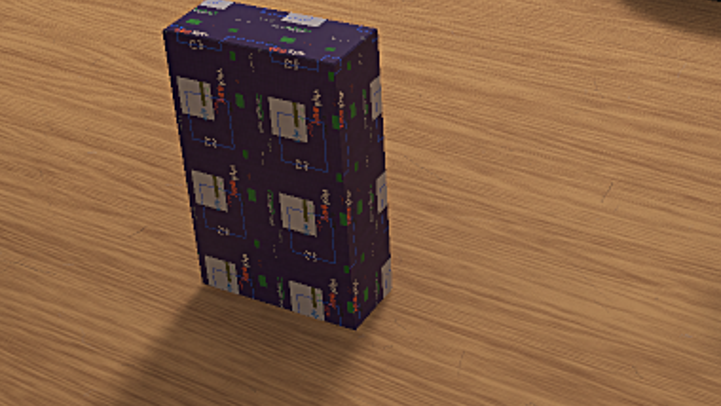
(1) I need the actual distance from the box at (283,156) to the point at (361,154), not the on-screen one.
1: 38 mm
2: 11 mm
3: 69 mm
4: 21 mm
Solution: 1
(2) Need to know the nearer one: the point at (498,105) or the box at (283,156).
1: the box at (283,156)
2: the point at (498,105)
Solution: 1
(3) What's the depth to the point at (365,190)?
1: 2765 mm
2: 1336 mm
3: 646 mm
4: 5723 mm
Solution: 3
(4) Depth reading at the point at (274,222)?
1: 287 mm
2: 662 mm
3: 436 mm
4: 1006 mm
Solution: 2
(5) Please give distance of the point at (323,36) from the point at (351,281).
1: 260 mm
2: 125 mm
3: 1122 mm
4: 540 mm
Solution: 2
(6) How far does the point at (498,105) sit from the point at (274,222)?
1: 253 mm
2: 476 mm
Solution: 1
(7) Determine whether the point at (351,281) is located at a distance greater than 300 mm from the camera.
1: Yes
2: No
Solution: 1
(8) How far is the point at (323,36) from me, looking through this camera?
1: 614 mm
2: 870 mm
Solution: 1
